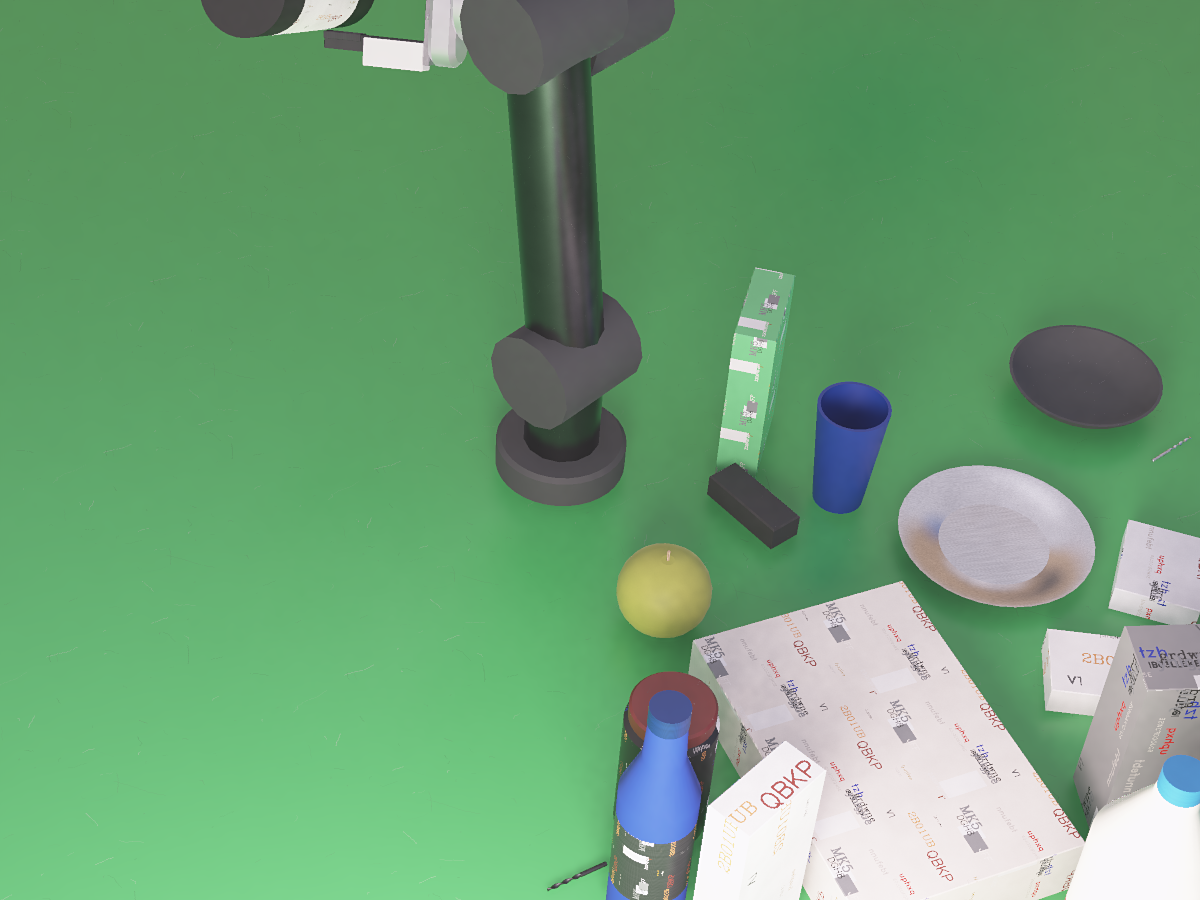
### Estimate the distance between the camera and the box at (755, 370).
1.90 m

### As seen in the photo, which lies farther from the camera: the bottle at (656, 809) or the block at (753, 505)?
The block

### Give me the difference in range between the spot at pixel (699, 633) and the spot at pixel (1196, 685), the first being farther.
0.26 m

